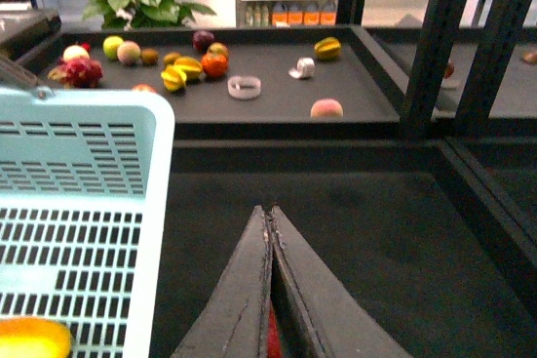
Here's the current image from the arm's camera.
### Along the gripper's pointing direction, how far is the fingertip plane from the mango?
Something like 15.1cm.

### The mango: lateral and vertical shift needed to align the TCP?
Move 22.3cm to the left and 30.4cm down.

